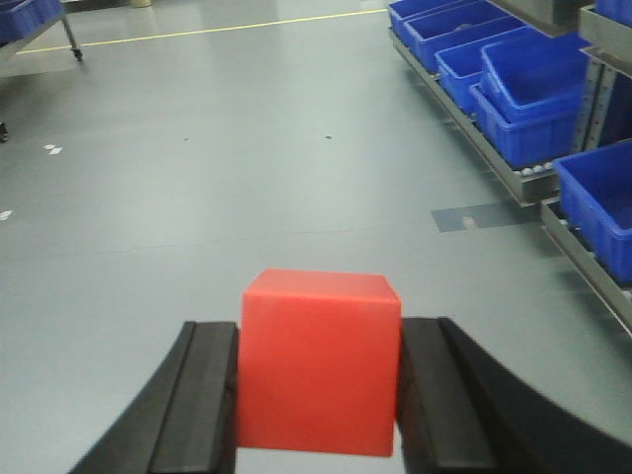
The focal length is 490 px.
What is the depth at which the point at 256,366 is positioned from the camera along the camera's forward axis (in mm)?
111

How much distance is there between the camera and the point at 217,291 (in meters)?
1.50

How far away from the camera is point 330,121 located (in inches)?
91.94

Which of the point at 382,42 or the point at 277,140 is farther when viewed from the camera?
the point at 382,42

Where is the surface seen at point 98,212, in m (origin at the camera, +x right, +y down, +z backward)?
(-0.850, -0.038, -1.938)

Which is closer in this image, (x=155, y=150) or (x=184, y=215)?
(x=184, y=215)

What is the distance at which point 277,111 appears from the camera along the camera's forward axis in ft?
8.22

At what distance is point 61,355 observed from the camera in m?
1.38

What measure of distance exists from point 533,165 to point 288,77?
1739 mm

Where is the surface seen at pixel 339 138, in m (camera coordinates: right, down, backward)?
(0.111, -0.376, -2.193)

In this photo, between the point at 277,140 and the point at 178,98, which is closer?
the point at 277,140

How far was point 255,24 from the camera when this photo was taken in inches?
151.70

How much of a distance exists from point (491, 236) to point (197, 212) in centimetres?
105.4

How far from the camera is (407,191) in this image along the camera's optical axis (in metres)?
1.81

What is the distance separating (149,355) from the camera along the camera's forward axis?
134.0cm

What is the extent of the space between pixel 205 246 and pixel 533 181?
1062 millimetres

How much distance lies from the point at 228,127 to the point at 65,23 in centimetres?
191.4

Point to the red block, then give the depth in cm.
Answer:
(318,361), 11.4 cm
